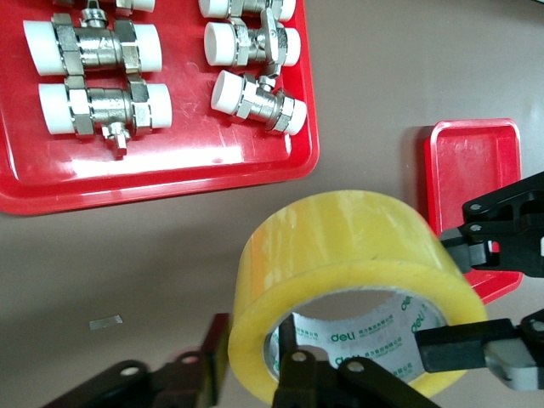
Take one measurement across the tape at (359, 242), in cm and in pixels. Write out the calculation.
True span ≈ 9.2 cm
Edges: (234, 300), (470, 289)
Span in pixels = √((470 - 234)² + (300 - 289)²) = 236 px
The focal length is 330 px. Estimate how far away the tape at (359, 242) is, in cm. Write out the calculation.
Distance = focal length × true span / span in pixels = 330 × 9.2 / 236 = 12.9 cm
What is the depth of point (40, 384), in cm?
30.7
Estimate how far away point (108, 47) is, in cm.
28.4
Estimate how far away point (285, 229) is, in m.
0.139
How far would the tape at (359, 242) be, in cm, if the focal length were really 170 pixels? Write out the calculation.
Distance = focal length × true span / span in pixels = 170 × 9.2 / 236 = 6.6 cm
